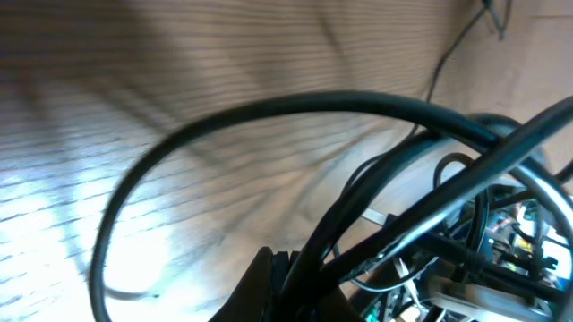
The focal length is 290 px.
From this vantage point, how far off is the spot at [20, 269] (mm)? Approx. 111 mm
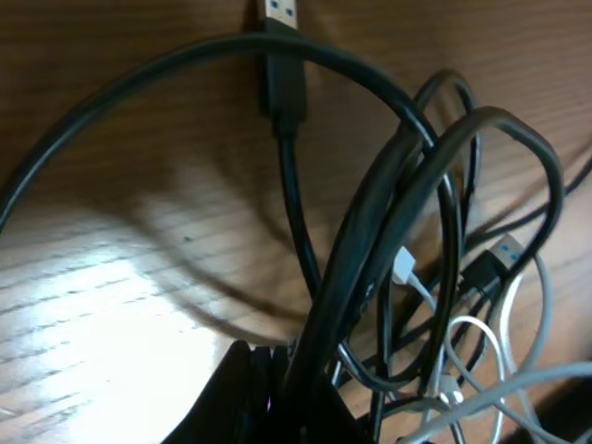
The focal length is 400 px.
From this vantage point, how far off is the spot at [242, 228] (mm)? Approx. 138 mm
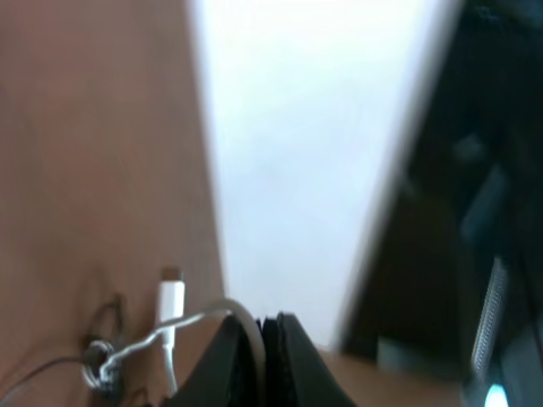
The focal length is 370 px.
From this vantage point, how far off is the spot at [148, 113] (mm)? Approx. 504 mm
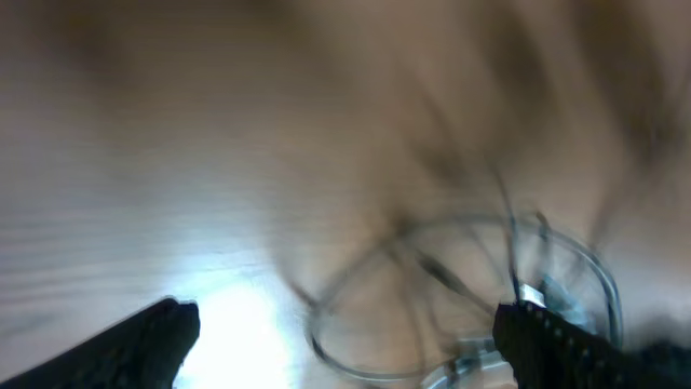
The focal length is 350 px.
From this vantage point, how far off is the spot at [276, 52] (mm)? Approx. 200 mm
